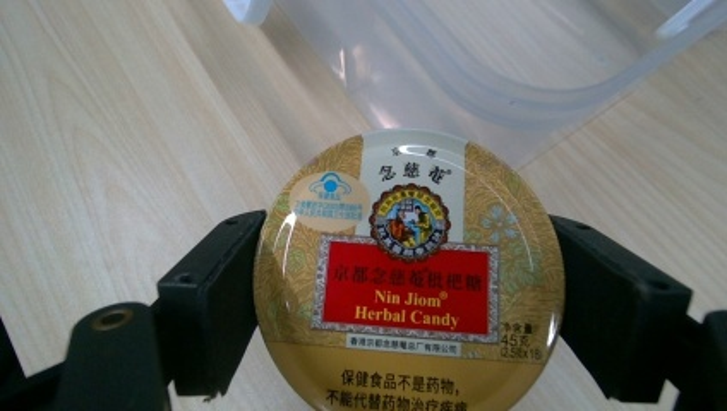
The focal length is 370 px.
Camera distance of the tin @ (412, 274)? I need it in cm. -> approx. 8 cm
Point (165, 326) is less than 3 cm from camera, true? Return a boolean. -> false
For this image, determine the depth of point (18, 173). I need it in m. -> approx. 0.20 m
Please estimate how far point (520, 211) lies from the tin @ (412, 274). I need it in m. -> approx. 0.03 m
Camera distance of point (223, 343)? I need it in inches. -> approx. 3 in
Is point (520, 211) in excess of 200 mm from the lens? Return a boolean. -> false
